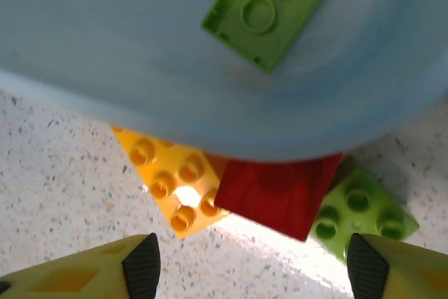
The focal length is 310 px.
[request] Which side of the red brick near (279, 191) needs a block so the long yellow brick near (165, 172) can't slide sideways into it, left or right, from the camera's view?
[reply] left
[request] Told to pick the object farther left in the photo, which should the robot choose: the red brick near (279, 191) or the long yellow brick near (165, 172)?
[reply] the long yellow brick
[request] If the green brick near (362, 210) were pushed to the right in the image, would it end up nearer the photo's centre?
[reply] no
